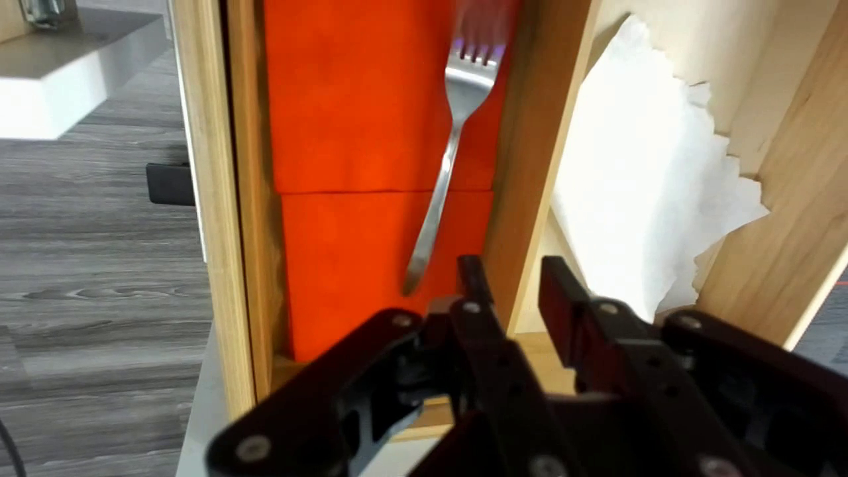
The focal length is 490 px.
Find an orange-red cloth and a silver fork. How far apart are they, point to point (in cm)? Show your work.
Orange-red cloth: at (354, 52), depth ≈ 24.7 cm
Silver fork: at (472, 65), depth ≈ 25.8 cm
Offset in the image plane ≈ 6.1 cm
Depth offset = 25.8 − 24.7 = 1.1 cm
Total distance = √(offset in the image plane² + depth offset²) = √(6.1² + 1.1²) = 6.2 cm
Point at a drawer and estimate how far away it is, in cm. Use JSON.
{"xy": [764, 47], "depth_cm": 30.9}
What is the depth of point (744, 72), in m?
0.316
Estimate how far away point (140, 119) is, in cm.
94.4
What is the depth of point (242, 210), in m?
0.228
